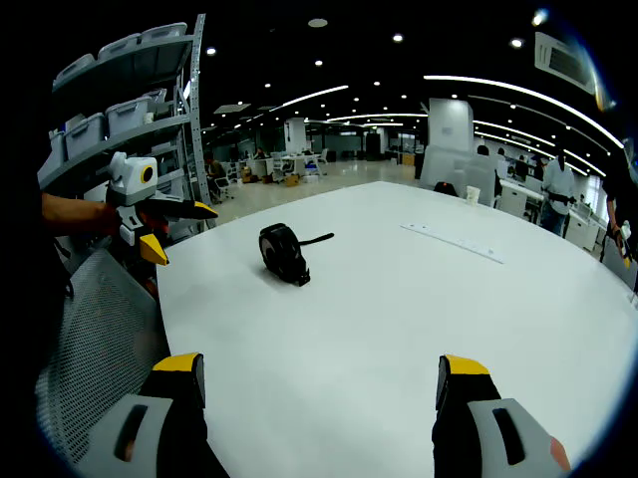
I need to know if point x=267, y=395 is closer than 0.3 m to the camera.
yes

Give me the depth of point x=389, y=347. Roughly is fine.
Looks like 22 cm.

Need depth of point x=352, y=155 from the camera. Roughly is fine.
Roughly 504 cm.

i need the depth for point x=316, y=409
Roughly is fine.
16 cm or so.

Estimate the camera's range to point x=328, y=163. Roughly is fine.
Somewhere near 498 cm.

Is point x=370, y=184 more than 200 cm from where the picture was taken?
no

